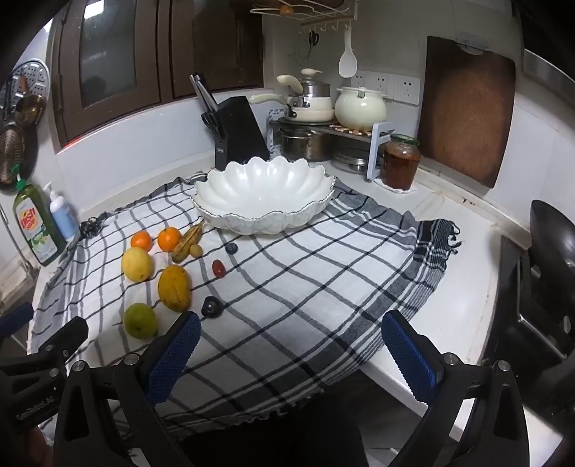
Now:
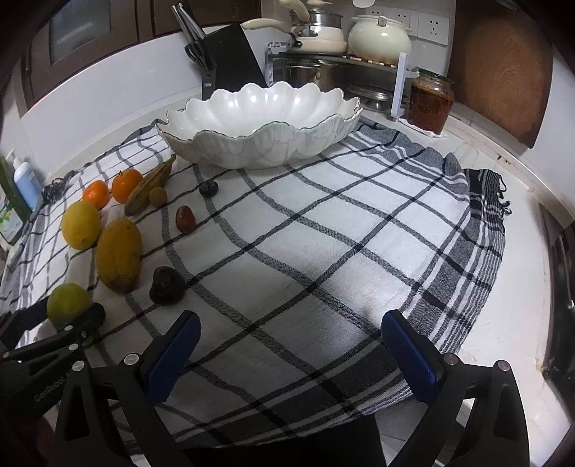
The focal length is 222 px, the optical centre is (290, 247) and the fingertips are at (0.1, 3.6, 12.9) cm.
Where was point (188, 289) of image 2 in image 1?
[224, 309]
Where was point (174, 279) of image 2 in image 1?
[217, 303]
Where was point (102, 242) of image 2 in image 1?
[164, 279]
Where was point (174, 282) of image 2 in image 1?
[217, 305]
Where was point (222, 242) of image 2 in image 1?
[242, 283]
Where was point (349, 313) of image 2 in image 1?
[315, 323]
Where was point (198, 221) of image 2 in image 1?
[226, 270]
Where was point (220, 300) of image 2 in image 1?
[243, 315]
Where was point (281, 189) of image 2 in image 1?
[278, 250]
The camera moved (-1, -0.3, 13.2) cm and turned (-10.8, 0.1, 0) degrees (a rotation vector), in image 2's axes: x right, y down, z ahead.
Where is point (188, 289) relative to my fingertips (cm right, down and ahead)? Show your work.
Same point in image 1: (224, 309)
Lens distortion: small
Without the rotation = (224, 309) rotated by (10.8, -0.1, 0) degrees = (226, 266)
Parallax in x = 226 - 188 = 38 px
Pixels from centre = 226 - 290 = -64 px
Depth = (focal length × move right - pixels from centre × move ahead) / parallax = (222 × (-1) - (-64) × 13.2) / 38 = (-222 - (-844.8)) / 38 = 622.8 / 38 = 16.4 cm
Right of the camera ≈ -8.2 cm
Down from the camera ≈ 3.4 cm
Offset = (right, down, depth) - fingertips = (-8.2, 3.4, 16.4) - (0.1, 3.6, 12.9) = (-8.3, -0.2, 3.5) cm
Between the fingers? no
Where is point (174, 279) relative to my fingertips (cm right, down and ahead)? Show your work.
Same point in image 1: (217, 303)
Lens distortion: too large to triangulate
Depth by eye ≈ 14.0 cm
Right of the camera ≈ -8.2 cm
Down from the camera ≈ 2.3 cm
Offset = (right, down, depth) - fingertips = (-8.2, 2.3, 14.0) - (0.1, 3.6, 12.9) = (-8.3, -1.3, 1.1) cm
Between the fingers? no
